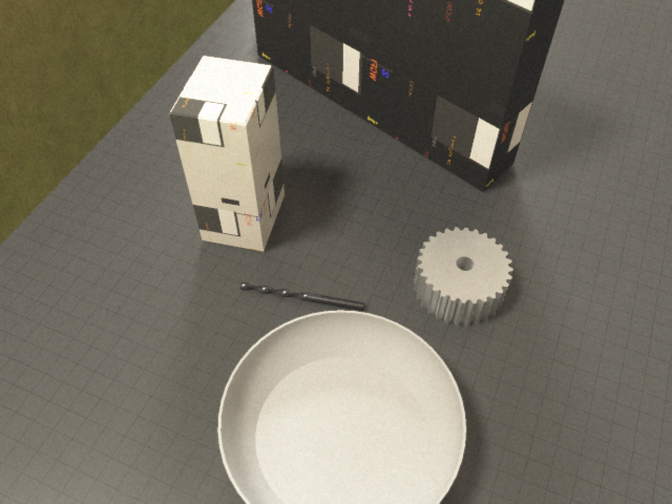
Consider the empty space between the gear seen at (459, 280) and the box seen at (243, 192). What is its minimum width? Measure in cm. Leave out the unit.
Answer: 8
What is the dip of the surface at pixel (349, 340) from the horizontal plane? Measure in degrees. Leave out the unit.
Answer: 49
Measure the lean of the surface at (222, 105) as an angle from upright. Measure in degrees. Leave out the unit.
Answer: 90
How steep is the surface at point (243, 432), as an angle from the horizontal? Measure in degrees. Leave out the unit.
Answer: 47
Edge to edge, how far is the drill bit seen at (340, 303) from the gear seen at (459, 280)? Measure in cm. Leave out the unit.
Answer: 3
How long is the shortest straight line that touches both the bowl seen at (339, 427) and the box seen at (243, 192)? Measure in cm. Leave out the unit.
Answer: 6
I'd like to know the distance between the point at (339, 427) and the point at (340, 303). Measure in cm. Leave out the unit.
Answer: 6
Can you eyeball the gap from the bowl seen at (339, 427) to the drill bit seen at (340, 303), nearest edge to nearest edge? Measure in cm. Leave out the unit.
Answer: 2
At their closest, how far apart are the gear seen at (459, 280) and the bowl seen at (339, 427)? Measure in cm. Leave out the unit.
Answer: 3
